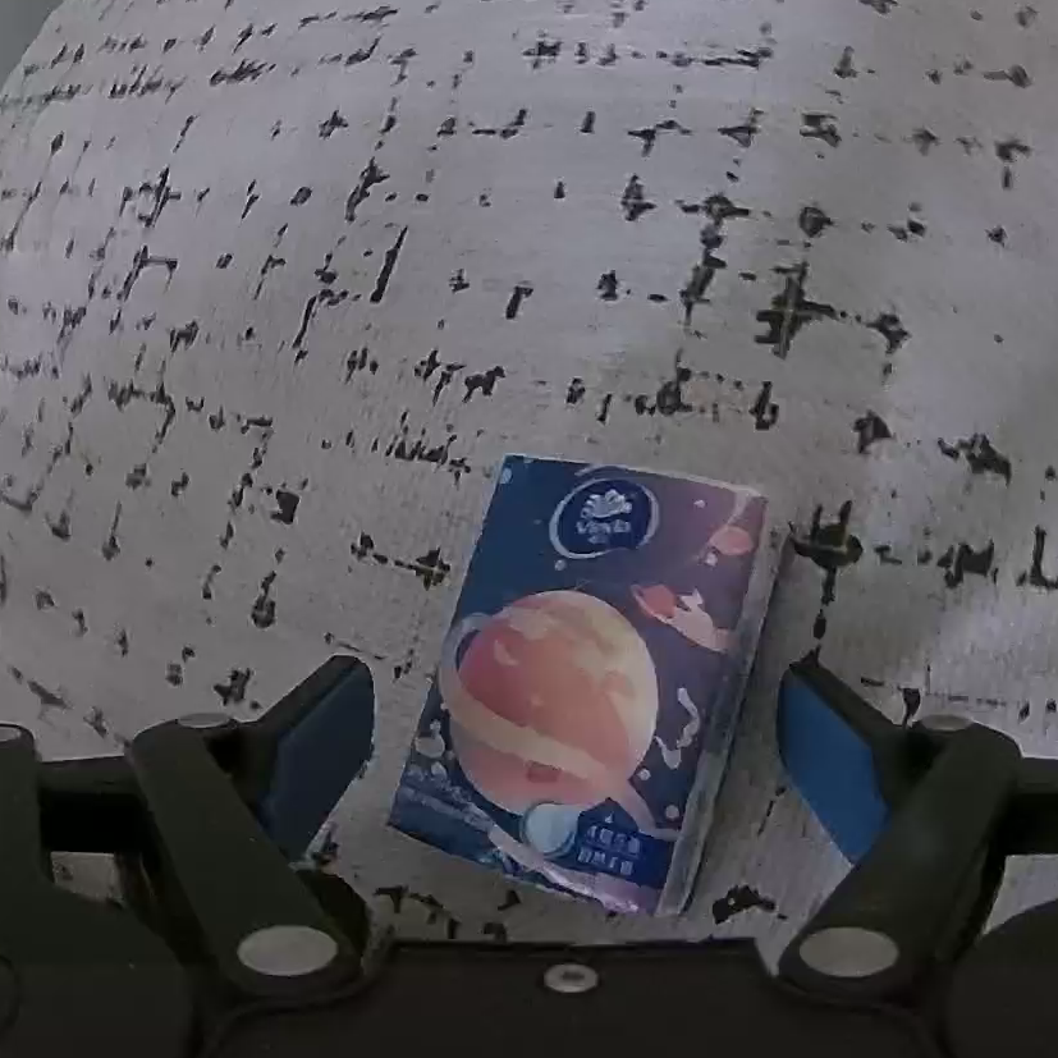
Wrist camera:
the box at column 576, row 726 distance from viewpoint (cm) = 14.6
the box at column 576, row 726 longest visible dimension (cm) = 7.1
